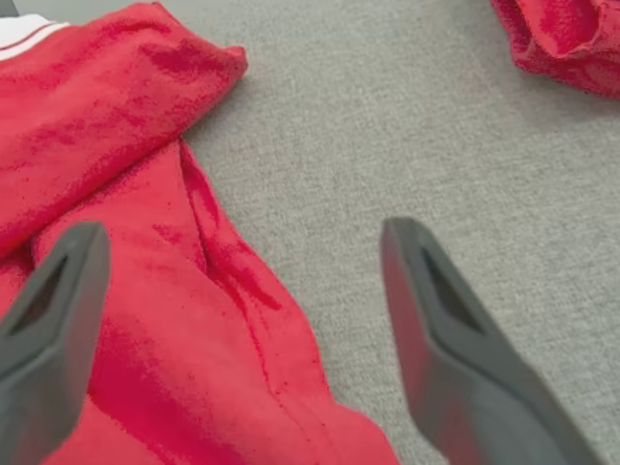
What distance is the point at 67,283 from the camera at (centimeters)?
The camera is 9.2 centimeters from the point at 67,283.
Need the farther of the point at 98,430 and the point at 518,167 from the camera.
The point at 518,167, by depth.
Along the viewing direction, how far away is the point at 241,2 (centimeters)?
The camera is 40.1 centimeters from the point at 241,2.
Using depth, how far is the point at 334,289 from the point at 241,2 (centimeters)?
It's about 23.6 centimeters.
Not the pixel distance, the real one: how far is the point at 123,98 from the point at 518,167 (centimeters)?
Straight line: 14.4 centimeters.
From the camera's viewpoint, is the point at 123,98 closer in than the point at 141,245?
no
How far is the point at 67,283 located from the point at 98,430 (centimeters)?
approx 10.0 centimeters
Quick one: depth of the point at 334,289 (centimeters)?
It's 22.7 centimeters away.
